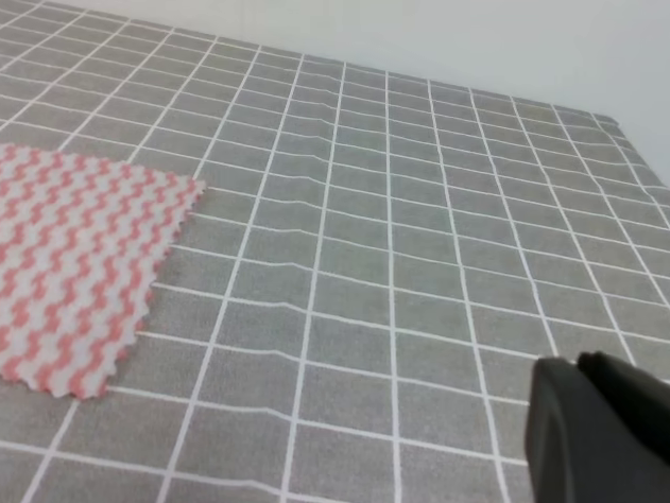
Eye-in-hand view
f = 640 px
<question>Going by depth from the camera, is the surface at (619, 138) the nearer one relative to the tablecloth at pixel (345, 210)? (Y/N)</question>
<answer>N</answer>
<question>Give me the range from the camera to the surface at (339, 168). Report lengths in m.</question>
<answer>Approx. 0.506 meters</answer>
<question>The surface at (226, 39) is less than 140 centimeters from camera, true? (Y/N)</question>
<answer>Y</answer>
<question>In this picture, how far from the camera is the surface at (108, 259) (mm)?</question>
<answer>Approx. 357 millimeters</answer>
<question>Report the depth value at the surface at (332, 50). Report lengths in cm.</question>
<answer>Approx. 71.3 centimeters</answer>
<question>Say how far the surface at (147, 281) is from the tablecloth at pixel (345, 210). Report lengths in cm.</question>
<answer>Approx. 15.8 centimeters</answer>
